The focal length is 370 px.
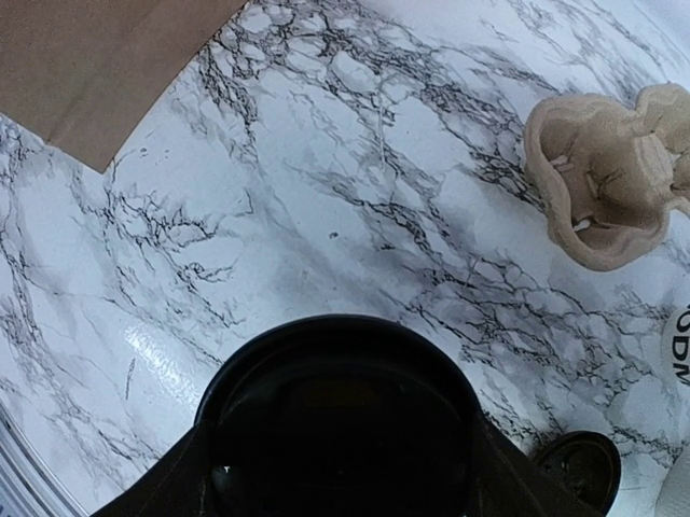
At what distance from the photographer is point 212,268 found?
0.214 metres

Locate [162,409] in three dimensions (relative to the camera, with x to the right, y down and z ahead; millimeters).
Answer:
(-108, 96, 201)

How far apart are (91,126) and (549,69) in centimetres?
33.4

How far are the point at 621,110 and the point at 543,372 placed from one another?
0.180 m

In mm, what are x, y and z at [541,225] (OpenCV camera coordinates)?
(134, -19, 218)

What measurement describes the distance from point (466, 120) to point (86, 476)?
367 millimetres

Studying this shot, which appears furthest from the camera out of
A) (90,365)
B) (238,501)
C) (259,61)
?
(259,61)

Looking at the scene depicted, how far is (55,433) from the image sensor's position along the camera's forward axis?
0.646 feet

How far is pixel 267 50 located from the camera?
238 mm

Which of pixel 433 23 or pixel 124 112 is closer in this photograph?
pixel 124 112

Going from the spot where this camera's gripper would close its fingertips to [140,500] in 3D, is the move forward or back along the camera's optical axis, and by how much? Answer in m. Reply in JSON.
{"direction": "back", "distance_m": 0.039}

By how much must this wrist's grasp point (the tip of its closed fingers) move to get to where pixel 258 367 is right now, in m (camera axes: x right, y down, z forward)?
(-0.022, -0.021, 0.004)

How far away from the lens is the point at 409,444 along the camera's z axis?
0.289ft

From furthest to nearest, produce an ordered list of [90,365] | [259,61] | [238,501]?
[259,61], [90,365], [238,501]

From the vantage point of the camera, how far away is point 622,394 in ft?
0.654

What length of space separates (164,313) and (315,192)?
0.119 m

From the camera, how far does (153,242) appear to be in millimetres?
217

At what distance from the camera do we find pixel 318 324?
0.335 ft

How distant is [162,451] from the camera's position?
0.197m

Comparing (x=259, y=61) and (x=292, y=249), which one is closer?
(x=292, y=249)

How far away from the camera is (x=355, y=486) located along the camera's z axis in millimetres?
85

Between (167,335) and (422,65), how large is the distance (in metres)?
0.247

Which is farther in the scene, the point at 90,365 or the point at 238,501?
the point at 90,365

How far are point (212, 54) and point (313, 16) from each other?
8.1cm

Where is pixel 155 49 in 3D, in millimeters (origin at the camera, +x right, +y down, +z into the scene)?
(-119, -136, 199)

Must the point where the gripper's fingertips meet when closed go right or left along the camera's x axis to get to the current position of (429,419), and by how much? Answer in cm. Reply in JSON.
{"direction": "right", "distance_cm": 2.3}

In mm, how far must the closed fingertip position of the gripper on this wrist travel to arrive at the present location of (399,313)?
123
